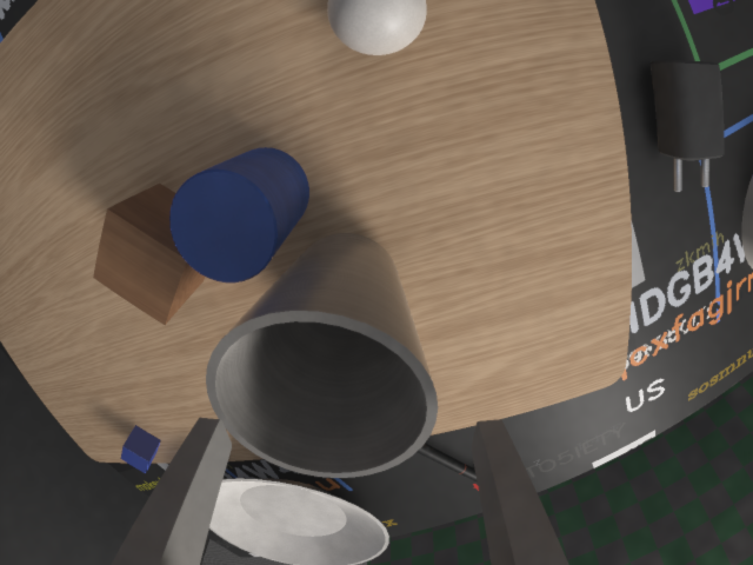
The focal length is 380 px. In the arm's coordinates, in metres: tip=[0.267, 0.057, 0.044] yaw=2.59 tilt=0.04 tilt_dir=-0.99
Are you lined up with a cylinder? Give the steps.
Cylinder: at (239, 213)
Where the gripper would land: (366, 287)
Offset right in the picture ≈ -0.033 m
Offset up in the picture ≈ 0.049 m
Picture right, in the arm's axes = (cos(yaw), sin(yaw)) = (cos(2.59), sin(2.59)) = (-0.852, 0.524)
Picture up, in the arm's axes = (-sin(yaw), cos(yaw)) = (-0.524, -0.852)
Move = offset right × picture right + offset up × picture up = -0.033 × (-0.852, 0.524) + 0.049 × (-0.524, -0.852) = (0.002, -0.059) m
Goal = tip + move = (0.267, 0.057) + (0.002, -0.059) = (0.269, -0.002) m
Length of the move = √(0.002² + (-0.059)²) = 0.059 m
Lined up (within 0.02 m)? 0.059 ≥ 0.02, so no
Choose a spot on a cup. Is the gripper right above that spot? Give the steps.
Cup: at (327, 371)
Where the gripper would land: (366, 287)
Offset right in the picture ≈ -0.014 m
Offset up in the picture ≈ -0.023 m
Picture right, in the arm's axes = (cos(yaw), sin(yaw)) = (cos(2.59), sin(2.59)) = (-0.852, 0.524)
Picture up, in the arm's axes = (-sin(yaw), cos(yaw)) = (-0.524, -0.852)
Move = offset right × picture right + offset up × picture up = -0.014 × (-0.852, 0.524) + (-0.023) × (-0.524, -0.852) = (0.024, 0.012) m
Goal = tip + move = (0.267, 0.057) + (0.024, 0.012) = (0.291, 0.069) m
Length of the move = √(0.024² + 0.012²) = 0.027 m
Lined up (within 0.02 m)? 0.027 ≥ 0.02, so no
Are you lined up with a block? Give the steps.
Block: at (145, 256)
Where the gripper would land: (366, 287)
Offset right in the picture ≈ -0.081 m
Offset up in the picture ≈ 0.032 m
Picture right, in the arm's axes = (cos(yaw), sin(yaw)) = (cos(2.59), sin(2.59)) = (-0.852, 0.524)
Picture up, in the arm's axes = (-sin(yaw), cos(yaw)) = (-0.524, -0.852)
Move = offset right × picture right + offset up × picture up = -0.081 × (-0.852, 0.524) + 0.032 × (-0.524, -0.852) = (0.052, -0.070) m
Goal = tip + move = (0.267, 0.057) + (0.052, -0.070) = (0.319, -0.013) m
Length of the move = √(0.052² + (-0.070)²) = 0.087 m
Lined up (within 0.02 m)? 0.087 ≥ 0.02, so no
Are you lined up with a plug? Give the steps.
Plug: at (688, 113)
Where the gripper would land: (366, 287)
Offset right in the picture ≈ 0.134 m
Offset up in the picture ≈ 0.087 m
Picture right, in the arm's axes = (cos(yaw), sin(yaw)) = (cos(2.59), sin(2.59)) = (-0.852, 0.524)
Picture up, in the arm's axes = (-sin(yaw), cos(yaw)) = (-0.524, -0.852)
Move = offset right × picture right + offset up × picture up = 0.134 × (-0.852, 0.524) + 0.087 × (-0.524, -0.852) = (-0.160, -0.004) m
Goal = tip + move = (0.267, 0.057) + (-0.160, -0.004) = (0.107, 0.053) m
Length of the move = √((-0.160)² + (-0.004)²) = 0.160 m
Lined up (within 0.02 m)? 0.160 ≥ 0.02, so no
